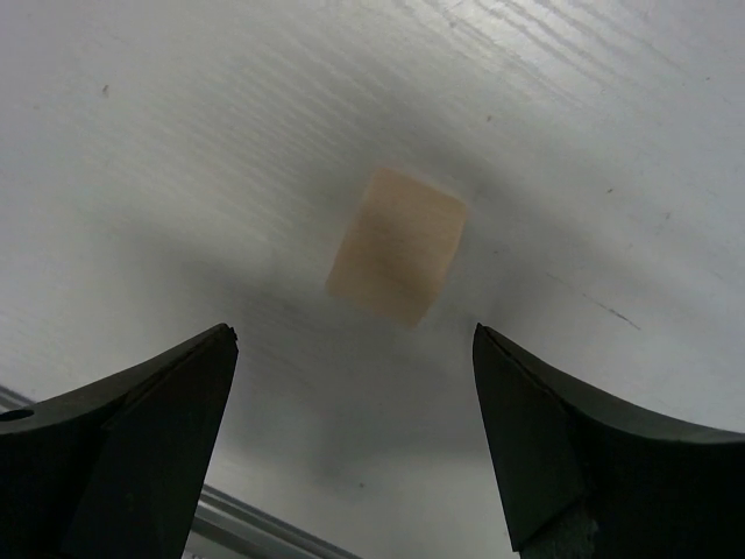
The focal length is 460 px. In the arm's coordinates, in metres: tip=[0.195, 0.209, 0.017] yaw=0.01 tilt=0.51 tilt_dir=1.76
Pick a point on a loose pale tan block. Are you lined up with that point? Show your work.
Loose pale tan block: at (398, 245)
Spot straight below the gripper: (356, 327)
Gap right in the picture ≈ 0.014 m
Gap up in the picture ≈ 0.036 m
Picture right, in the arm's axes = (cos(yaw), sin(yaw)) = (cos(0.01), sin(0.01)) = (1.000, 0.010)
Picture up, in the arm's axes = (-sin(yaw), cos(yaw)) = (-0.010, 1.000)
Move = gap right × picture right + gap up × picture up = 0.014 × (1.000, 0.010) + 0.036 × (-0.010, 1.000) = (0.014, 0.036) m
Target = tip + move = (0.195, 0.209) + (0.014, 0.036) = (0.209, 0.245) m
Length of the move = √(0.014² + 0.036²) = 0.039 m
Lined up (within 0.02 m)? 0.039 ≥ 0.02, so no
